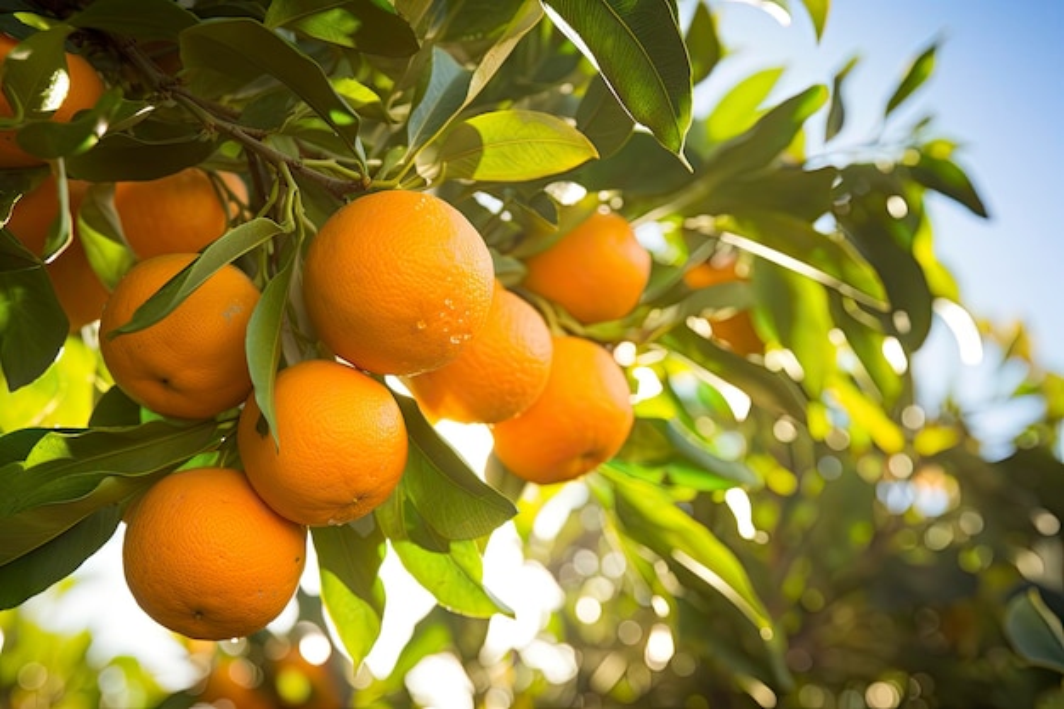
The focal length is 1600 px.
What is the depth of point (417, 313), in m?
0.597
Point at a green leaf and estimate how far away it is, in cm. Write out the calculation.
Position in the image: (269, 337)
Edges: (274, 437), (288, 250)
Size in pixels = √((288 − 274)² + (437 − 250)²) = 188 px
Real size ≈ 6.7 cm
Depth = focal length × real size ÷ size in pixels = 1600 × 6.7 ÷ 188 = 57.0 cm
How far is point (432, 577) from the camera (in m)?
0.700
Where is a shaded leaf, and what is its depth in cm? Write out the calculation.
Position in the image: (512, 147)
Edges: (439, 152), (592, 145)
Size in pixels = √((592 − 439)² + (152 − 145)²) = 153 px
Real size ≈ 6.1 cm
Depth = focal length × real size ÷ size in pixels = 1600 × 6.1 ÷ 153 = 63.8 cm
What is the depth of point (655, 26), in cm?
57.9
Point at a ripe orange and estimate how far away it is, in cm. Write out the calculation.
Position in the image: (398, 283)
Edges: (303, 288), (493, 276)
Size in pixels = √((493 − 303)² + (288 − 276)²) = 190 px
Real size ≈ 7.1 cm
Depth = focal length × real size ÷ size in pixels = 1600 × 7.1 ÷ 190 = 59.8 cm
